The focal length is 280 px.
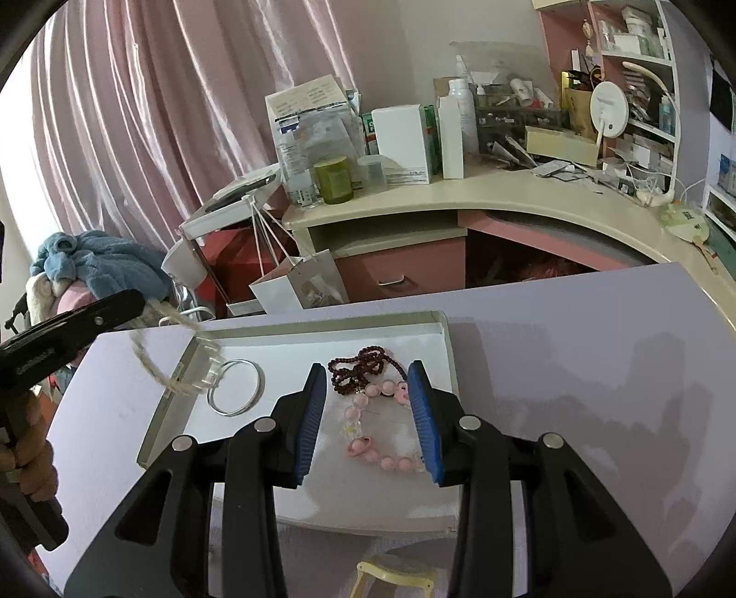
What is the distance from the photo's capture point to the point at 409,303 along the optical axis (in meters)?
0.310

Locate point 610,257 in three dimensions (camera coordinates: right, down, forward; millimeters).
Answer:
(456, -80, 385)

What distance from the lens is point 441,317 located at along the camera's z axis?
0.829 feet

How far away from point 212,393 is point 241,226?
629 mm

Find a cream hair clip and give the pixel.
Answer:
(396,575)

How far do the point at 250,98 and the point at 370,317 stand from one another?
0.866 meters

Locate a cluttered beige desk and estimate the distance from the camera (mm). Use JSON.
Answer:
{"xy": [460, 198], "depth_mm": 529}

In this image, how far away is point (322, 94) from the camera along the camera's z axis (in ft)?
1.899

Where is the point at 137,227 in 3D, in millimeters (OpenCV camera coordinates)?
(-1011, -316, 912)

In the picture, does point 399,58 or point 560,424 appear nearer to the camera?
point 560,424

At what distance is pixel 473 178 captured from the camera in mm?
595

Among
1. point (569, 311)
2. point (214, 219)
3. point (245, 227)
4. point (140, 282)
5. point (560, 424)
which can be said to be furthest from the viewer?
point (140, 282)

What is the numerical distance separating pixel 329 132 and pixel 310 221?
21.3 cm

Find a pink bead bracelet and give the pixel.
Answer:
(368, 442)

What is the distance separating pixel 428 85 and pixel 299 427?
3.228ft

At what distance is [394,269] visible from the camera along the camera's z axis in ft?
2.225

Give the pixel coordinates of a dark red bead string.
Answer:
(357, 368)

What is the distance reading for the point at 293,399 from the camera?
92mm

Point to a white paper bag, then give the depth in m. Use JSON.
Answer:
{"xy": [299, 281], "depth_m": 0.589}

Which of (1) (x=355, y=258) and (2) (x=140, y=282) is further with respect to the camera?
(2) (x=140, y=282)

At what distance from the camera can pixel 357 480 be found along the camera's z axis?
179 millimetres

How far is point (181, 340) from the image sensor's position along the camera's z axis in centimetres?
35.2

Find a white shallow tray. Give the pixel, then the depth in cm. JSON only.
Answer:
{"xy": [442, 336], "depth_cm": 25.9}
